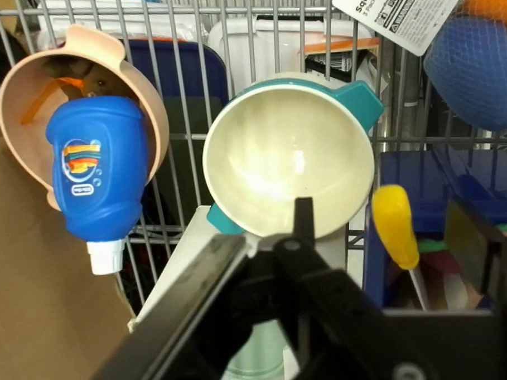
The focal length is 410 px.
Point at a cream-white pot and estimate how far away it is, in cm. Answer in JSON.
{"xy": [290, 151], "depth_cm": 31.9}
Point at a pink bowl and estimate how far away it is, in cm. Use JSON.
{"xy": [18, 124], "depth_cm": 31.1}
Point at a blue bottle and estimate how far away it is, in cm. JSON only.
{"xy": [102, 169], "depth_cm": 28.0}
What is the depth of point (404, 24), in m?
0.278
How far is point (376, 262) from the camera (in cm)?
25.0
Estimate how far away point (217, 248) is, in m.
0.118
